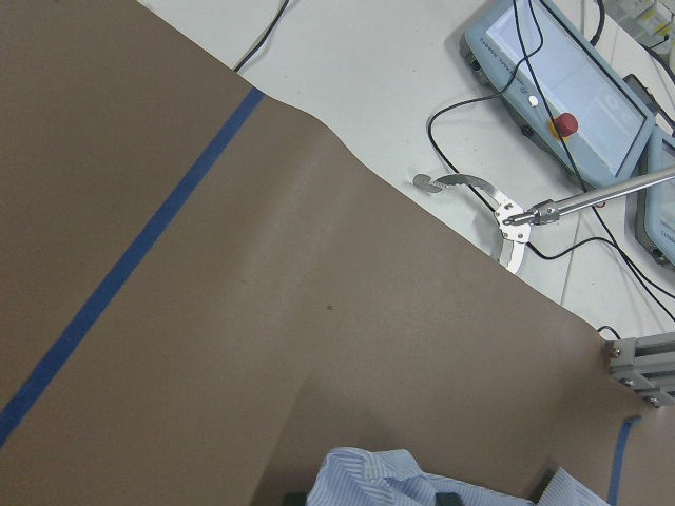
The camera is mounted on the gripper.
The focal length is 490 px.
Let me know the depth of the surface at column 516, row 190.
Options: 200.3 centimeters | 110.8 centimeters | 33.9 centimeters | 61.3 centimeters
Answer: 61.3 centimeters
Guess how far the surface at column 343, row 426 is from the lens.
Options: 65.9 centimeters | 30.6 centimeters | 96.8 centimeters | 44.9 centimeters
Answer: 30.6 centimeters
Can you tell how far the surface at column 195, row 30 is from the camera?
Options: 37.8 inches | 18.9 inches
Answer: 18.9 inches
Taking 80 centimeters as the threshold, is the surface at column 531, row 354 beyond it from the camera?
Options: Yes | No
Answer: No
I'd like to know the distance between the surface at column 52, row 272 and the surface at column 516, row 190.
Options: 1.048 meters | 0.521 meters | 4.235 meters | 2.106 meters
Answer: 0.521 meters
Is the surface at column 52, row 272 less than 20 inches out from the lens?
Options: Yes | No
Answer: Yes
